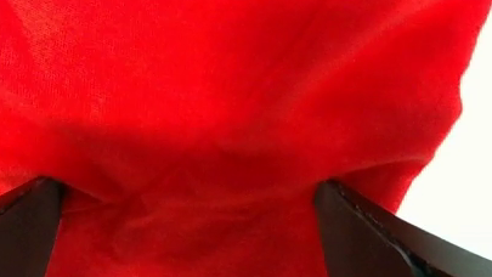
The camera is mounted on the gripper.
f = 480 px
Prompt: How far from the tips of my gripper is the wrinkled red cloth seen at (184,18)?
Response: 5.4 cm.

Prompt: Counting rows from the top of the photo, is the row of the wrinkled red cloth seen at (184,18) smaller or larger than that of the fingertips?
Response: Smaller.

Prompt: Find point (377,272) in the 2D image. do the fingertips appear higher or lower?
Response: Higher.

